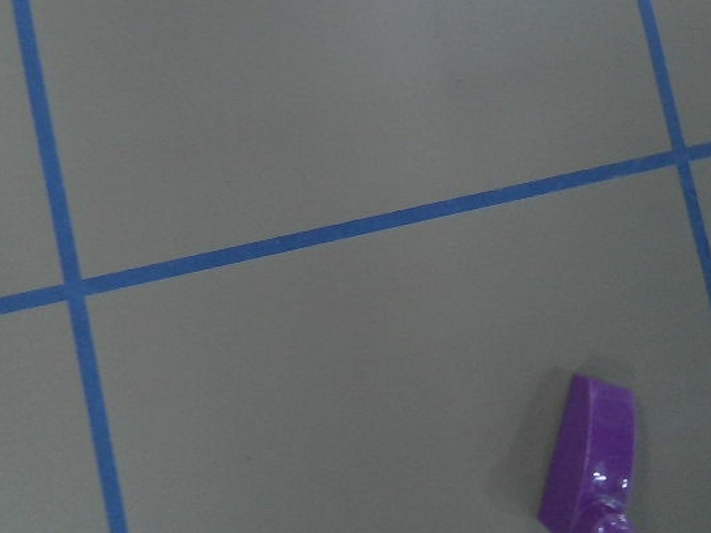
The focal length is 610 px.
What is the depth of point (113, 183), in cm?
36.2
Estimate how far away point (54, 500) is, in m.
0.34
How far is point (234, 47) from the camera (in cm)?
37.8
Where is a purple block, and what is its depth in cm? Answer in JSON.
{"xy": [588, 484], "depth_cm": 35.7}
